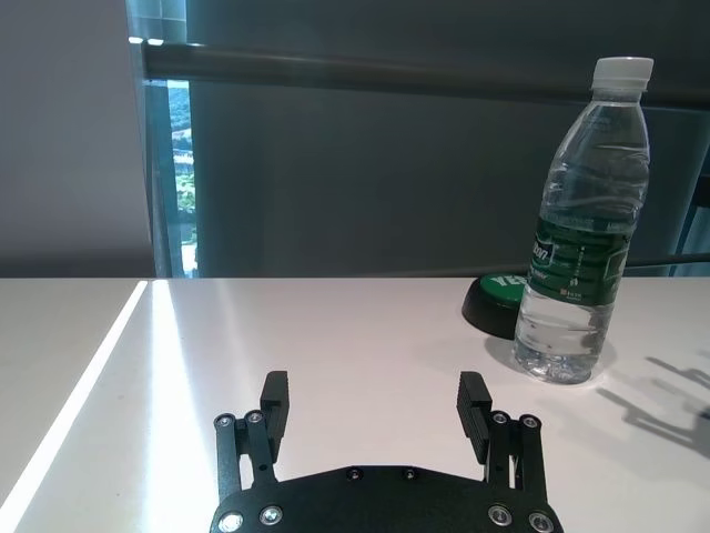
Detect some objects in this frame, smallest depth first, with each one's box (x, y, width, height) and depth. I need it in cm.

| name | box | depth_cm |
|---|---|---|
| clear plastic water bottle | [515, 58, 138, 326] | 27.3 |
| green and black button | [462, 273, 64, 67] | 38.3 |

